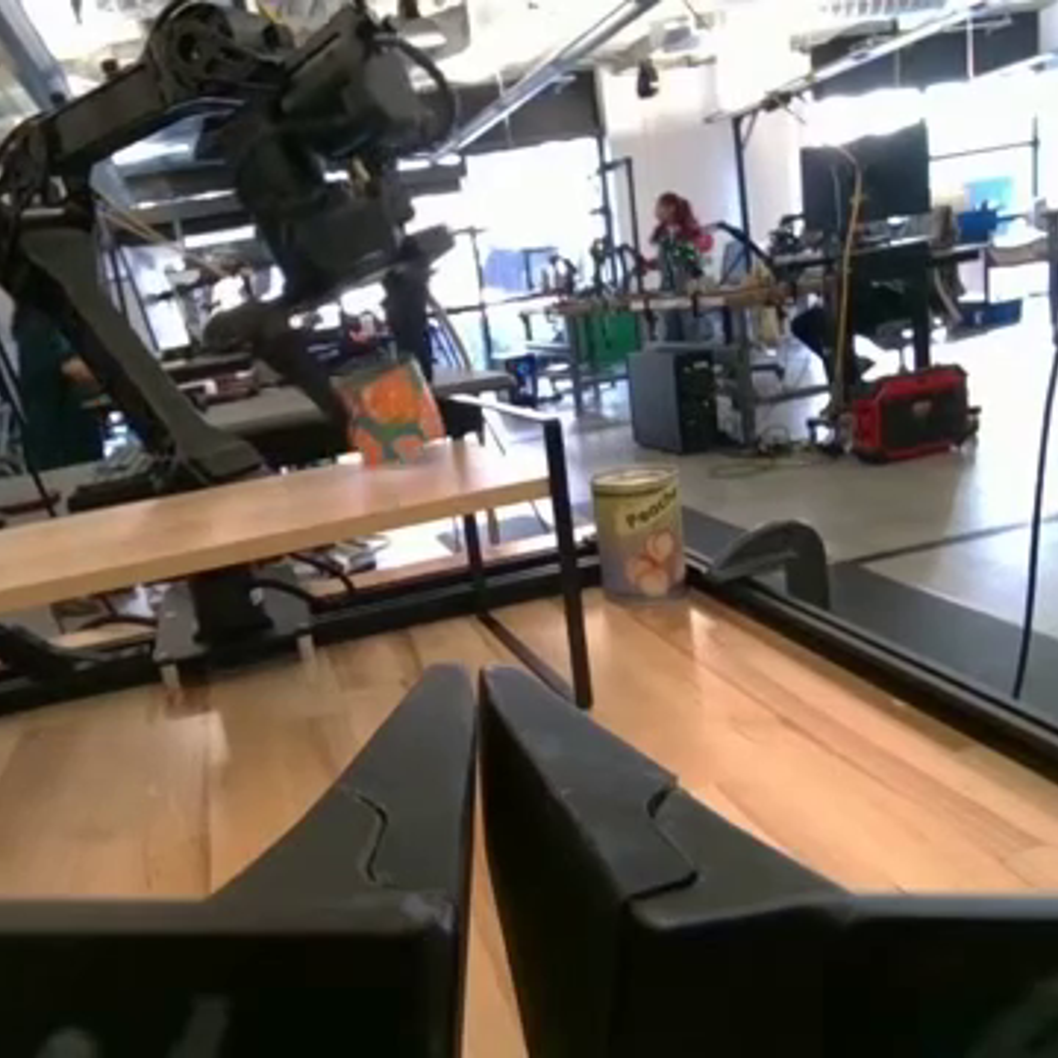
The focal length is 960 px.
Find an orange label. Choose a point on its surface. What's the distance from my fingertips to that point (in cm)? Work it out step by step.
Where the fingertips would meet: at (485, 698), depth: about 10.9 cm
Orange label: at (392, 407), depth: about 63.9 cm
Forward = object depth - fingertip depth = 63.9 - 10.9 = 53.0 cm
Right of the fingertips: about -1.1 cm
Down from the fingertips: about -10.5 cm
Distance = sqrt(forward^2 + right^2 + down^2) = sqrt(53.0^2 + (-1.1)^2 + (-10.5)^2) = 54.0 cm
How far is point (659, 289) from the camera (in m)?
4.930
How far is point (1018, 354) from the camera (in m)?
5.151
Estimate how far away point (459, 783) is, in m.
0.075
